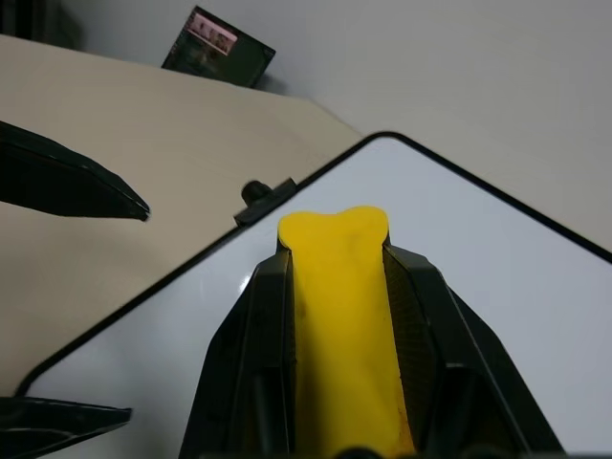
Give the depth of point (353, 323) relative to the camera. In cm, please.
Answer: 9.3 cm.
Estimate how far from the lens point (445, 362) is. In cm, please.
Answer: 6.2 cm.
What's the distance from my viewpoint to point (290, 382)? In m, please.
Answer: 0.065 m.
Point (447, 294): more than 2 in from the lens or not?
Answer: Yep.
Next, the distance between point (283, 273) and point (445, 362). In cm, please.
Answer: 3.8 cm.
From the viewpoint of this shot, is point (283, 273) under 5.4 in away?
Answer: Yep.
